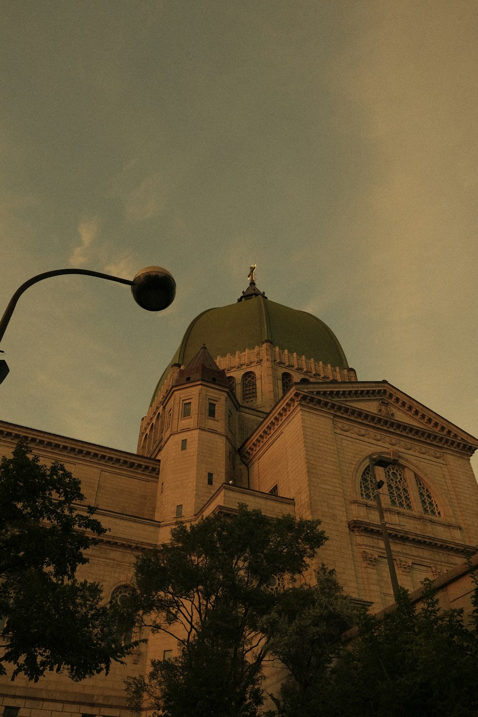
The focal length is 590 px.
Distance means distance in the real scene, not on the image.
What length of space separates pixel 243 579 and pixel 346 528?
1055cm

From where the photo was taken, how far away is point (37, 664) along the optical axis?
13.4 metres

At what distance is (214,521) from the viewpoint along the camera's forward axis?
20141 millimetres

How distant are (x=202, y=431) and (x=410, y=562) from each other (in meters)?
14.1

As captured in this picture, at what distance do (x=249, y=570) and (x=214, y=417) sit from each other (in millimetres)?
19072

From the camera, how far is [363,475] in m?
32.2

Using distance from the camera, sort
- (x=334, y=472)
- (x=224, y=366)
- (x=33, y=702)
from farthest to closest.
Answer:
(x=224, y=366) > (x=334, y=472) > (x=33, y=702)

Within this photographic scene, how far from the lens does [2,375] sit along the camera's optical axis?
863 centimetres

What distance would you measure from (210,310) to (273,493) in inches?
1084

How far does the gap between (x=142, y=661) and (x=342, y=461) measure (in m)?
13.9

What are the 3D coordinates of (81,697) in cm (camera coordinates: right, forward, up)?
(-662, 2456, -1419)

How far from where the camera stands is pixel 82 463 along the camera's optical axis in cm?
3594

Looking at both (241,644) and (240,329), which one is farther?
(240,329)

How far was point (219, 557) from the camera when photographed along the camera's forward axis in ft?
62.1

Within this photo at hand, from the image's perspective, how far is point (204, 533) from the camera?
19.5 meters

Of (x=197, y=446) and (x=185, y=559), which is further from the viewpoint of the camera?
(x=197, y=446)

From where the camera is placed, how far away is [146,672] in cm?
2625

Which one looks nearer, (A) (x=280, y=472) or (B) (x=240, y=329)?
(A) (x=280, y=472)

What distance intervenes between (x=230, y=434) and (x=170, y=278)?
28617mm

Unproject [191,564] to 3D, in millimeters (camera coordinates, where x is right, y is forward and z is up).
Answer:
(-1530, 19047, -6687)

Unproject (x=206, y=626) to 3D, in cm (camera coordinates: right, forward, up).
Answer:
(-93, 1698, -778)

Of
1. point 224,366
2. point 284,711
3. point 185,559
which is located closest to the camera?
point 284,711

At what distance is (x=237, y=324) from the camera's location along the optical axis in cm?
5319
